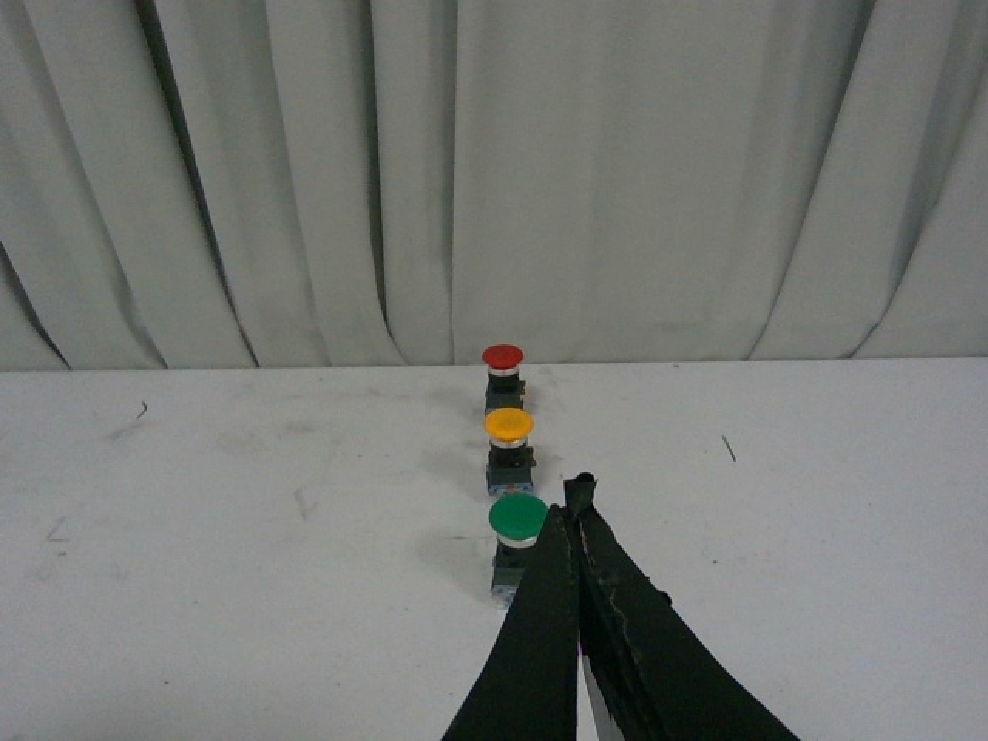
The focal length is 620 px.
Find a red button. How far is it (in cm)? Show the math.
Location: (499, 355)
Edges: (482, 357), (522, 357)
Size in the image = 522 - 482 = 40 px
Physical size ≈ 3.7 cm
Depth = focal length × physical size / size in the image = 620 × 3.7 / 40 = 57.4 cm
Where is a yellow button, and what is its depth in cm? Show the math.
Location: (510, 425)
Edges: (485, 425), (533, 425)
Size in the image = 533 - 485 = 48 px
Physical size ≈ 3.7 cm
Depth = focal length × physical size / size in the image = 620 × 3.7 / 48 = 47.8 cm
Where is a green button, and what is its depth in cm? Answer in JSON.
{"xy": [516, 516], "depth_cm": 38.2}
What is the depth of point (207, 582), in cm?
43.8
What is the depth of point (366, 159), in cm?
56.0
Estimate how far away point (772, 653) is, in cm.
37.8
